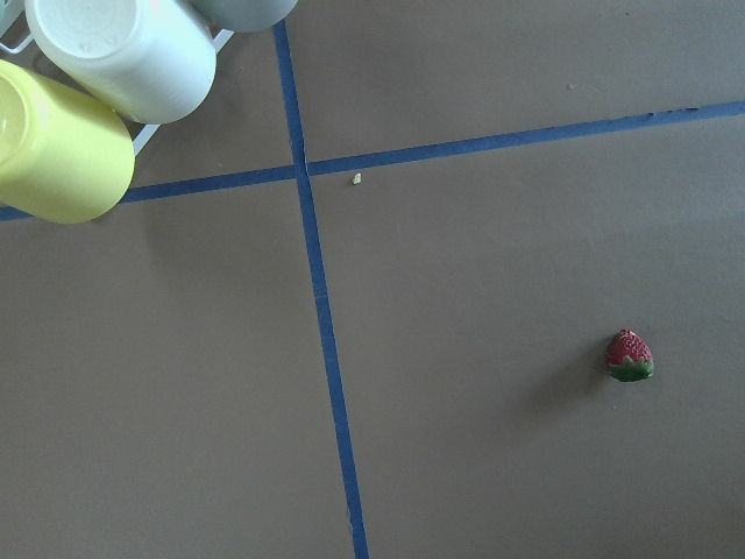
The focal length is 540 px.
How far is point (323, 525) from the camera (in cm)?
39.3
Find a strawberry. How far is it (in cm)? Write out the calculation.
Pixel: (630, 363)
Edges: (623, 329), (633, 381)
Size in pixels = √((633 − 623)² + (381 − 329)²) = 53 px
Physical size ≈ 3.7 cm
Depth = focal length × physical size / size in pixels = 540 × 3.7 / 53 = 37.7 cm
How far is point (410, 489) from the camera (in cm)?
39.5
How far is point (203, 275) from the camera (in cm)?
38.7
